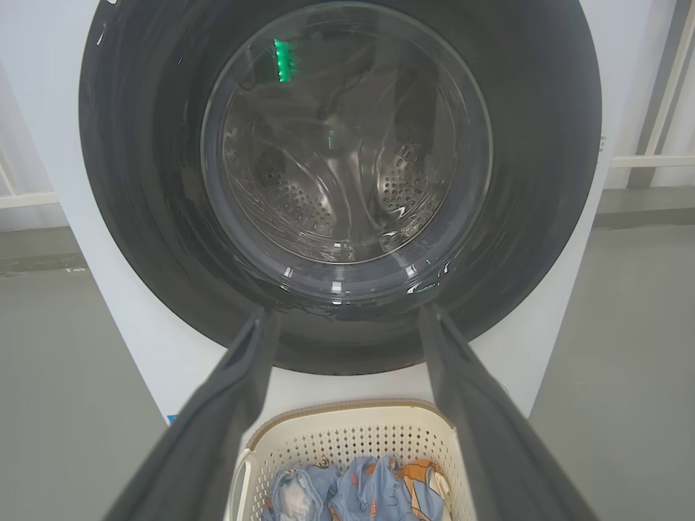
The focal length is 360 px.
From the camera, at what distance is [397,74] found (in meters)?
0.35

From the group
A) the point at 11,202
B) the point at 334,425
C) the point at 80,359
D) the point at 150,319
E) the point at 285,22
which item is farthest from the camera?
the point at 11,202

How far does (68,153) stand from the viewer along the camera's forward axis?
33.8 centimetres

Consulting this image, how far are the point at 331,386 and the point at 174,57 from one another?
0.43 m

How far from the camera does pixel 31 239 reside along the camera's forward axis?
1.17 metres

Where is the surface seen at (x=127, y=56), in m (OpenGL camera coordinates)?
(-0.178, 0.166, -0.285)

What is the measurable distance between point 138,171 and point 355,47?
0.23 meters

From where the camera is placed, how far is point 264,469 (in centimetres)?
49.1

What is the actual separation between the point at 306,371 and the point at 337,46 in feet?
1.21

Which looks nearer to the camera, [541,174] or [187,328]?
[541,174]

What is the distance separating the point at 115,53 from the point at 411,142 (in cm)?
28.5

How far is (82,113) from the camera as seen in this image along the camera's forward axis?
303mm

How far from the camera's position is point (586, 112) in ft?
1.02

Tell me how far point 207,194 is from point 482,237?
0.30 meters

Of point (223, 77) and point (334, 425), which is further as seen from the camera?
point (334, 425)

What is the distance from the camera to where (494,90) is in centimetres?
31.9

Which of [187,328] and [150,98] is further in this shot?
[187,328]

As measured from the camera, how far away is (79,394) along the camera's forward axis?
732 mm

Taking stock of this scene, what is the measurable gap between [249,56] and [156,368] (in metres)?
0.40

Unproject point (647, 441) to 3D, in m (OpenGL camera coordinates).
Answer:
(0.503, -0.305, -0.579)

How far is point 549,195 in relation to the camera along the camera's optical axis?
0.36 metres

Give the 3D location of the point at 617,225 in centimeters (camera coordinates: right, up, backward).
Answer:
(101.1, 13.1, -129.8)

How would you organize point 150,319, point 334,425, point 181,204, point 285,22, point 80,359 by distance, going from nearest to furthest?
point 285,22
point 181,204
point 150,319
point 334,425
point 80,359
